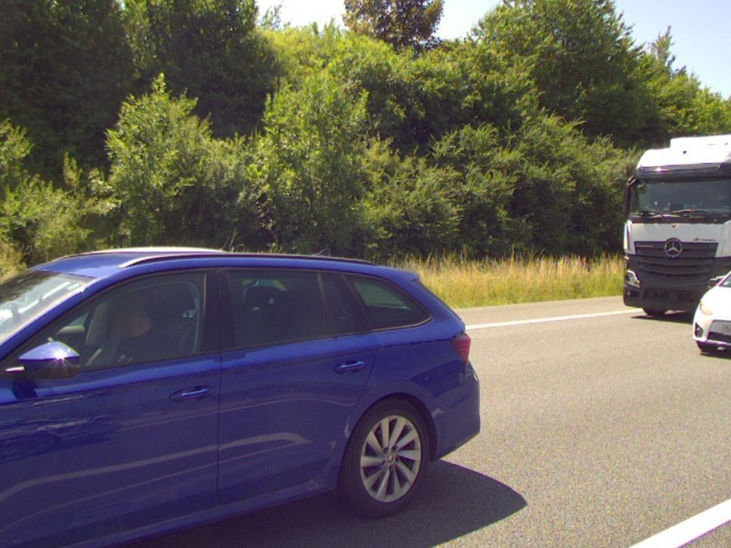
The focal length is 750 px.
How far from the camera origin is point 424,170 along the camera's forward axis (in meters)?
26.0

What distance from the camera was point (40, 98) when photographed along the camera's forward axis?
71.6 feet

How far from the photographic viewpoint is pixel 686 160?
16192mm

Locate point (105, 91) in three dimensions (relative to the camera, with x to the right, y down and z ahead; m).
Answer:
(-8.30, -5.60, 23.37)

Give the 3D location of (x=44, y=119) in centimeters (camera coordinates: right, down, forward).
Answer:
(-990, -459, 2250)

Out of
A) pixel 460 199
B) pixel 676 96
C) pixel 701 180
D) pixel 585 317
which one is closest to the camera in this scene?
pixel 585 317

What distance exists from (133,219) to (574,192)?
18.9 metres

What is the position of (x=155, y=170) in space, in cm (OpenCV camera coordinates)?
(-550, -260, 1923)

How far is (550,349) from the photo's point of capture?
11.5m

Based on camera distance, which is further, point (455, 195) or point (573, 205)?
point (573, 205)

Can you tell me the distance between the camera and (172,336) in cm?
376

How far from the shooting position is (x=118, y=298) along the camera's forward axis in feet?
11.0

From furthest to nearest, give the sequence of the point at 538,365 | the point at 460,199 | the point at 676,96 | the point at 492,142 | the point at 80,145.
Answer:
1. the point at 676,96
2. the point at 492,142
3. the point at 460,199
4. the point at 80,145
5. the point at 538,365

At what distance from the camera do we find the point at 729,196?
1745cm

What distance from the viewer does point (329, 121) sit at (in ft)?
69.6

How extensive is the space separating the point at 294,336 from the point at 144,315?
3.60 feet

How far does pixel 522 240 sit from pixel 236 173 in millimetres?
10479

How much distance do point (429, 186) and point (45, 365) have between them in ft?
68.4

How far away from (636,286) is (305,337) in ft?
46.8

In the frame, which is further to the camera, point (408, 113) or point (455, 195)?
point (408, 113)

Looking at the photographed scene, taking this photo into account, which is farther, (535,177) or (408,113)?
(408,113)

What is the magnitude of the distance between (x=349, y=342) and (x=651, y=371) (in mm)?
6522

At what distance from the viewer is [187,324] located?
396cm
